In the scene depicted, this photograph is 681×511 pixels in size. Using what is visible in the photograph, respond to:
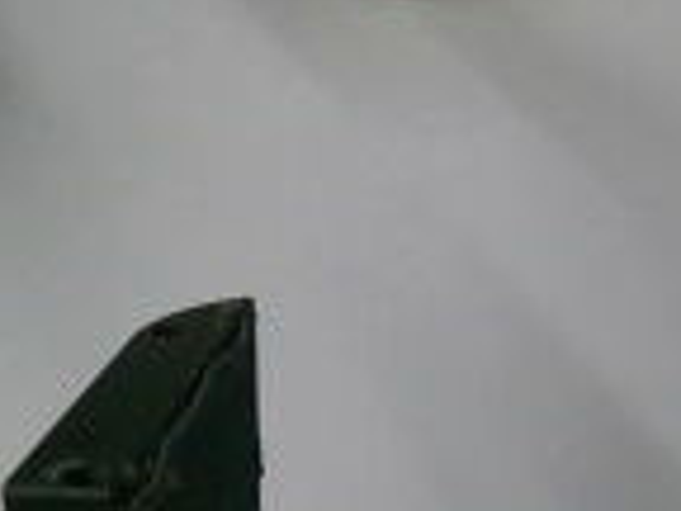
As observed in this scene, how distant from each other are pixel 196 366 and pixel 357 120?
18.0 cm

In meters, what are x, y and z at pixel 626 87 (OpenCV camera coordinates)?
(0.068, -0.040, 0.241)

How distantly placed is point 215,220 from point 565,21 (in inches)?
3.99

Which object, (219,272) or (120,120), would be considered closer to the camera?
(219,272)

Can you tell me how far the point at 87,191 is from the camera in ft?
0.92

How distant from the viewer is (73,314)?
257mm

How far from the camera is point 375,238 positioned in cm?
24.0

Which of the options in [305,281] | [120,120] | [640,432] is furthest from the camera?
[120,120]

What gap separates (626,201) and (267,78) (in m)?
0.11

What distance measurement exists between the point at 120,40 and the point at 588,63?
0.14 metres

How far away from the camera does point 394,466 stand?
0.21 m

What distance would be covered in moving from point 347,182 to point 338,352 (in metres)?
0.05

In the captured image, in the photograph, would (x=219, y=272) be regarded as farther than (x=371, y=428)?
Yes

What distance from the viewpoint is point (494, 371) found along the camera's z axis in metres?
0.21

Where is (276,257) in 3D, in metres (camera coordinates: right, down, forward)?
(-0.014, 0.001, 0.246)

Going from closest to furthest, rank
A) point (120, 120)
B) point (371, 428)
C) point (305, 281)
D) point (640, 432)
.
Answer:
point (640, 432) → point (371, 428) → point (305, 281) → point (120, 120)

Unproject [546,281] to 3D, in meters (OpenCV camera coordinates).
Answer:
(0.045, 0.006, 0.219)

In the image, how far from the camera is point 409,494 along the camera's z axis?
20.2cm

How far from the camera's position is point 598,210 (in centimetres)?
22.4

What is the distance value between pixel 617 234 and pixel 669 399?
0.04 metres

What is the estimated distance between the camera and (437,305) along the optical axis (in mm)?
225

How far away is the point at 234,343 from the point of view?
0.10 m
